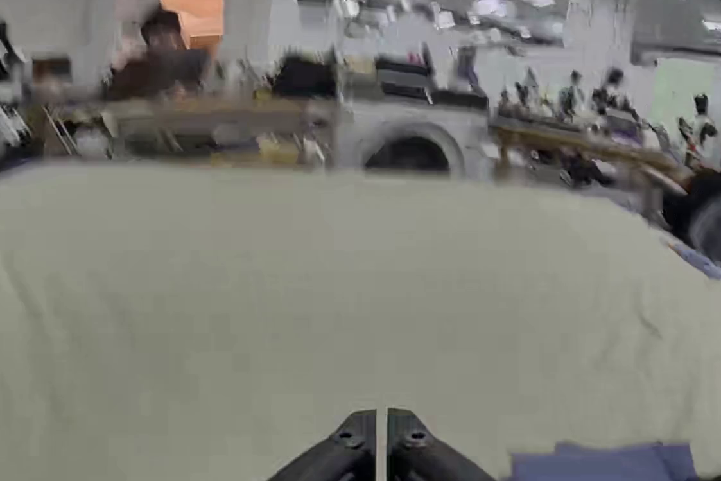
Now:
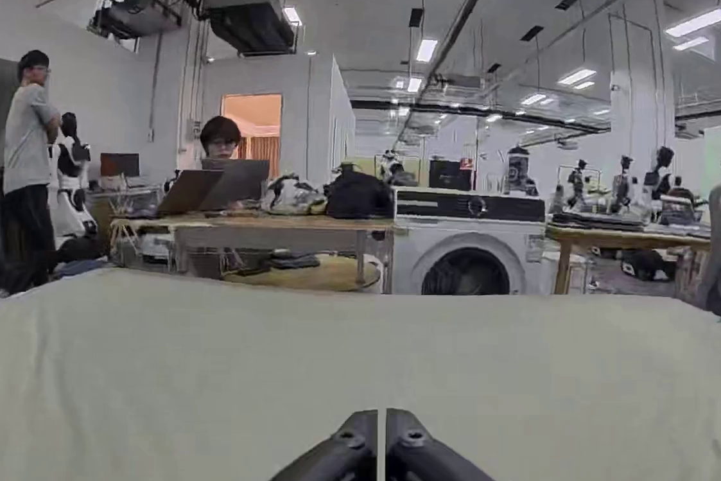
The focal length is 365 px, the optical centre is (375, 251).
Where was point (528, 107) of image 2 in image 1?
[482, 16]
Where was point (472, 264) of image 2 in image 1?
[409, 149]
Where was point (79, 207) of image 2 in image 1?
[12, 114]
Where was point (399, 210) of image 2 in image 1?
[343, 96]
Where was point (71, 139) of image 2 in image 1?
[4, 48]
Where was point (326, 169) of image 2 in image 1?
[268, 60]
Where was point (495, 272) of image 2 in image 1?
[433, 158]
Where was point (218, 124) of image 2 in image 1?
[158, 16]
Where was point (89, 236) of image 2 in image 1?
[23, 144]
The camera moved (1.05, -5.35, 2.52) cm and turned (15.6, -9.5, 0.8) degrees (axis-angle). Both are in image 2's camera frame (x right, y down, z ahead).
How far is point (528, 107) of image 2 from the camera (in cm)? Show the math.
Same point in image 1: (482, 16)
Lens distortion: too large to triangulate
Depth ~ 791.2 cm
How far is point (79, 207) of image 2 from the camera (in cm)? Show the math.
Same point in image 1: (12, 114)
Lens distortion: too large to triangulate
Depth ~ 272.7 cm
